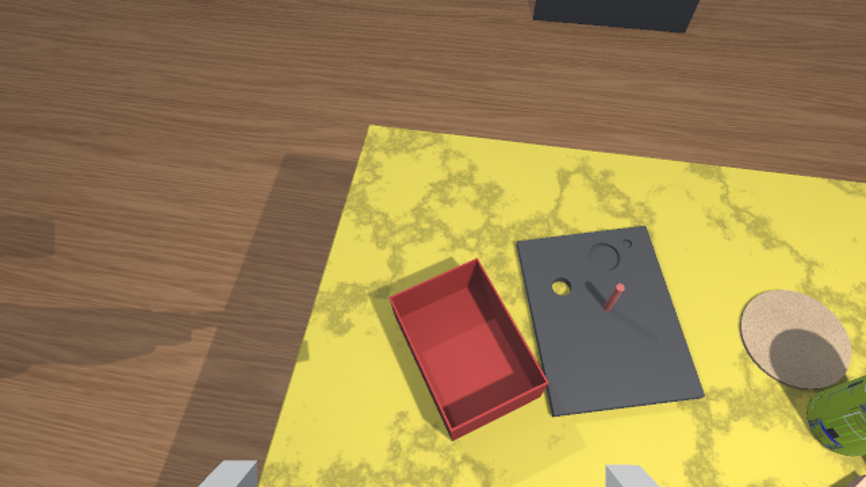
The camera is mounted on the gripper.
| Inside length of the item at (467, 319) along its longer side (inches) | 4.7 inches |
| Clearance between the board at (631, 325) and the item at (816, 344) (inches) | 2.1 inches |
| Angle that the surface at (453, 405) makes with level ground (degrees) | 0 deg |
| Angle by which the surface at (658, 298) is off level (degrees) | 0 deg |
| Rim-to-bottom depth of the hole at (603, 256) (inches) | 0.2 inches |
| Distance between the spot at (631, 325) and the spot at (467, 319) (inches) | 5.9 inches |
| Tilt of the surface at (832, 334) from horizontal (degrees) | 0 deg |
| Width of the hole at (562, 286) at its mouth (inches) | 0.7 inches |
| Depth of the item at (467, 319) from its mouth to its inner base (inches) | 2.1 inches |
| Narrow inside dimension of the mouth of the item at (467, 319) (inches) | 3.3 inches |
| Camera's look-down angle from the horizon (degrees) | 62 deg |
